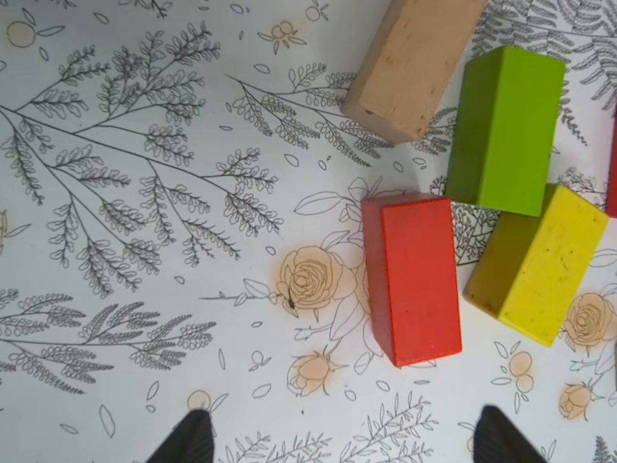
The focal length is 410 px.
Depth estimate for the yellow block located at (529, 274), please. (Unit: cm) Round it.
17 centimeters.
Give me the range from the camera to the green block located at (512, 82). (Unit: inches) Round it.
6 inches.
